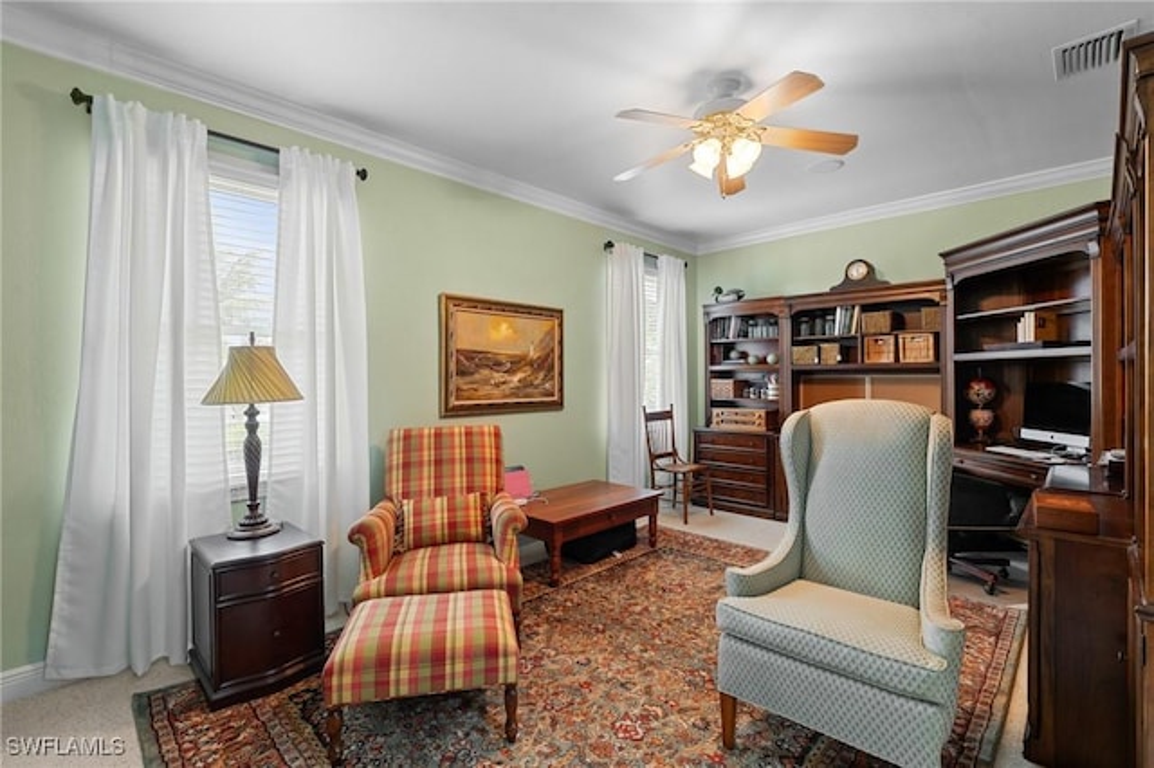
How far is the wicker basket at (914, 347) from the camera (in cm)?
425.2
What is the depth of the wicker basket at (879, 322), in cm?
445.1
